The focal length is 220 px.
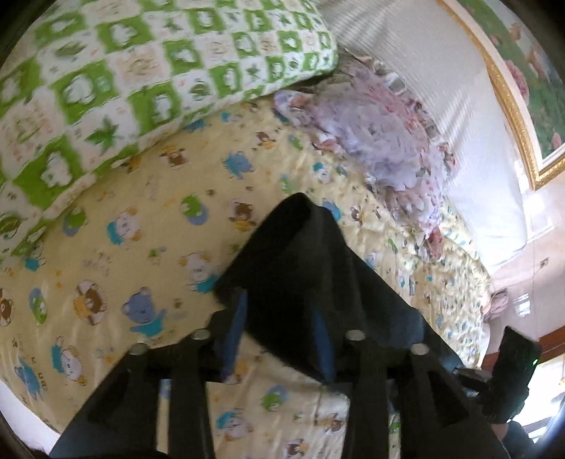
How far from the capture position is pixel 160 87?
0.12 metres

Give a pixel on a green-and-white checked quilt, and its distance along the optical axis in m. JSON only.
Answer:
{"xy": [124, 81], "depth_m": 0.096}

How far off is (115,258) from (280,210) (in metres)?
0.15

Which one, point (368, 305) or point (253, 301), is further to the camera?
point (368, 305)

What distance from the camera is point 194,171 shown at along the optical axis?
7.57 inches

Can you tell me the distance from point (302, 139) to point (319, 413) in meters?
0.34

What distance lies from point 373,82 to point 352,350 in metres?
0.47

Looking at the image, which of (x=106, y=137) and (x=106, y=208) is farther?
(x=106, y=208)

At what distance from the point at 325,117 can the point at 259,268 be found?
0.27 meters

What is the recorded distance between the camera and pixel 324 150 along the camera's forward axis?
0.30m

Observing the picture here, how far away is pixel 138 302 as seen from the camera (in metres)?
0.13

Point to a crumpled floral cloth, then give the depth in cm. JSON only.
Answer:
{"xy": [381, 141], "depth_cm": 32.0}

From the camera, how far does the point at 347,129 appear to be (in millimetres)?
312

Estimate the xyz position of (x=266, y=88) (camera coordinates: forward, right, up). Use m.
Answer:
(0.247, -0.016, 0.202)

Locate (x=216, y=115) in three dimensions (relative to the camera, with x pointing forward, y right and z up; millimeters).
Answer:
(234, -77, 151)

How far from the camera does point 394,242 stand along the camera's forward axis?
0.33 metres

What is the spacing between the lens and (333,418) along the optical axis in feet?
0.55

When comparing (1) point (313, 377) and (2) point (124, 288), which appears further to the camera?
(1) point (313, 377)

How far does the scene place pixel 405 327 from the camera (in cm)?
23.2
